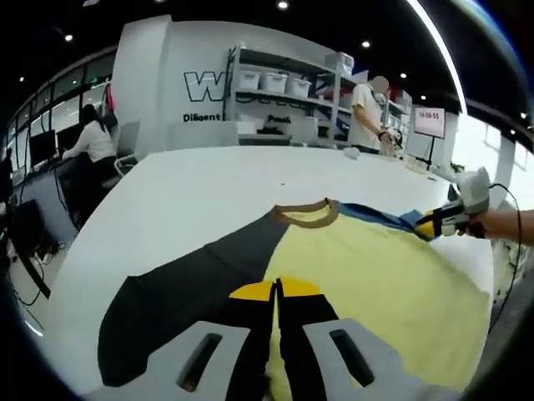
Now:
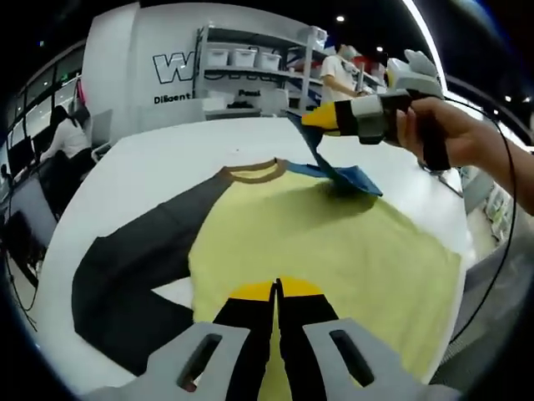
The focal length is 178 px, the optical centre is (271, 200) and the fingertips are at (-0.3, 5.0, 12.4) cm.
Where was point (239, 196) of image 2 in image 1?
[299, 243]
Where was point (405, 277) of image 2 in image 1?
[446, 320]
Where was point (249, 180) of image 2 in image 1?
[306, 224]
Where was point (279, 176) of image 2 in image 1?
[333, 220]
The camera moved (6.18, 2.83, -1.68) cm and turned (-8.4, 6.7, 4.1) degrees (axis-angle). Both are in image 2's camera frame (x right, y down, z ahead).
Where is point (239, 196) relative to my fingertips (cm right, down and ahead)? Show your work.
Match in image 1: (299, 243)
Lens distortion: small
With the camera's turn undone = (299, 243) rotated by (8.4, -6.7, -4.1) degrees = (280, 214)
Parallax in x = 280 - 239 = 41 px
Pixels from centre = 280 - 271 = 9 px
Depth = (focal length · move right - pixels from centre · move ahead) / parallax = (178 · 6.18 - 9 · (-1.68)) / 41 = (1100.04 - (-15.12)) / 41 = 1115.16 / 41 = 27.2 cm
Right of the camera = (x - centre x) · depth / focal length = (239 - 271) · 27.2 / 178 = -4.9 cm
Down from the camera = (y - centre y) · depth / focal length = (196 - 200) · 27.2 / 178 = -0.6 cm
Offset = (right, down, depth) - fingertips = (-4.9, -0.6, 27.2) - (-0.3, 5.0, 12.4) = (-4.6, -5.6, 14.8) cm
Is that point where the fingertips would close? no
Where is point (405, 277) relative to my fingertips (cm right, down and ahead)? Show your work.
Match in image 1: (446, 320)
Lens distortion: too large to triangulate
Estimated depth ≈ 15.5 cm
Right of the camera ≈ 16.4 cm
Down from the camera ≈ 9.4 cm
Offset = (right, down, depth) - fingertips = (16.4, 9.4, 15.5) - (-0.3, 5.0, 12.4) = (16.7, 4.4, 3.1) cm
Is that point where the fingertips would close? no
